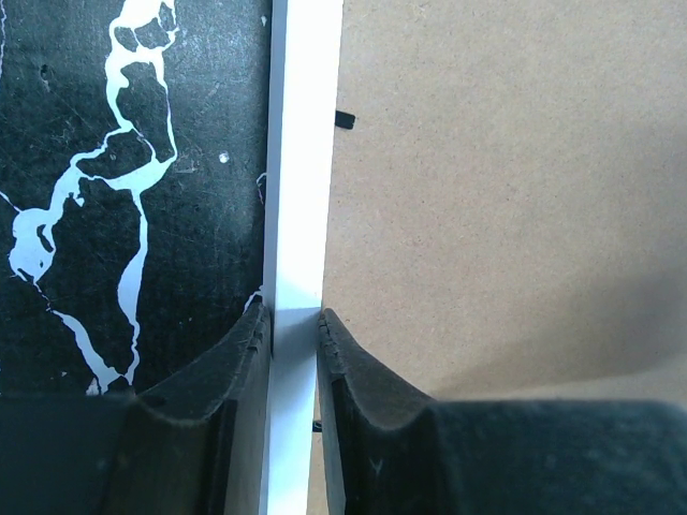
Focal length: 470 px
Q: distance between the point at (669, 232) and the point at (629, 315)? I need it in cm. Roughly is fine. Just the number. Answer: 4
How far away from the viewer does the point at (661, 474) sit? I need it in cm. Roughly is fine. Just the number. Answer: 3
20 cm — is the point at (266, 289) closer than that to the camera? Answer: Yes.
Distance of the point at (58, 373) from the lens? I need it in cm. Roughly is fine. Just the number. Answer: 13
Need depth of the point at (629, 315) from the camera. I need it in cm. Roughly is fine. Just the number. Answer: 22
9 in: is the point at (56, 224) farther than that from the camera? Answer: No.
